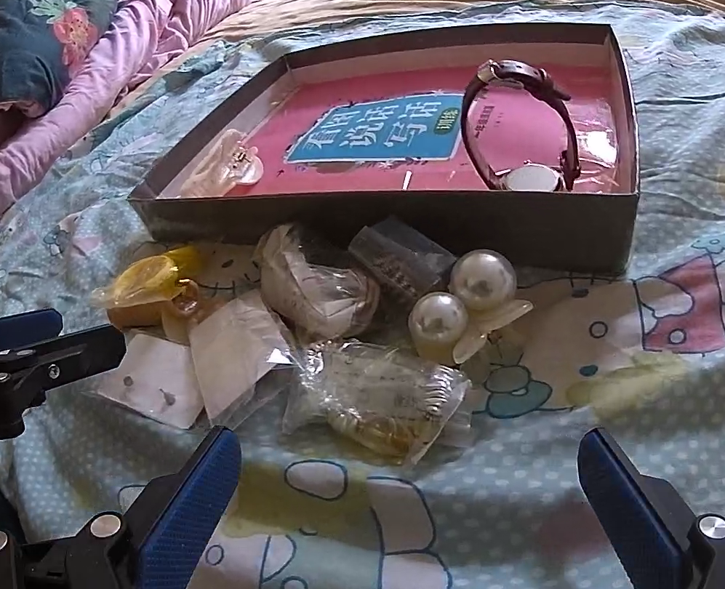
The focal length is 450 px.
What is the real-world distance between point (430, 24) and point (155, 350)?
470mm

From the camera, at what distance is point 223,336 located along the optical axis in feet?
0.592

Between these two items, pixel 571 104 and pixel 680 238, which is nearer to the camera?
pixel 680 238

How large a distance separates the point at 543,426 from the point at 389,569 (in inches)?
2.56

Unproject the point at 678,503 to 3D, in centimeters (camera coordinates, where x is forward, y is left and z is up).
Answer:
(6.6, -6.3, -4.2)

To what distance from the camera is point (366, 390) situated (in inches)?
5.72

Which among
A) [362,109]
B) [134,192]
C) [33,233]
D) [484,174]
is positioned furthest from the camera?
[33,233]

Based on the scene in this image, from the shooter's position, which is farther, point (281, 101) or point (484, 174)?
point (281, 101)

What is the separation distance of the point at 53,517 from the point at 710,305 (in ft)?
0.997

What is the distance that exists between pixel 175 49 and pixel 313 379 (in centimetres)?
105.1

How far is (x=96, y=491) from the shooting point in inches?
6.56

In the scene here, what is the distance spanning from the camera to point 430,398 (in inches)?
5.21

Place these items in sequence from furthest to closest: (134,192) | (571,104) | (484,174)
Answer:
(134,192) → (571,104) → (484,174)

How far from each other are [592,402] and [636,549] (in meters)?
0.068

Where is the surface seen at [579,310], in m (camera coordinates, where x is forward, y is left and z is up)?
(0.157, -0.083, -0.006)

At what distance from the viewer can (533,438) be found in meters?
0.126

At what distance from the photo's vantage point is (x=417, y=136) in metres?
0.267

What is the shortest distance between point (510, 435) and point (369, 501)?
0.159 feet

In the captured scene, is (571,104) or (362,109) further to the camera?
(362,109)

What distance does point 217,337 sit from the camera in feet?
0.604

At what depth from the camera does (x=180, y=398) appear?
0.570 feet

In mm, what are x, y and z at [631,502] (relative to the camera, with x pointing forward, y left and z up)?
(73, -55, -43)

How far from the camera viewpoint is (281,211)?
211 mm
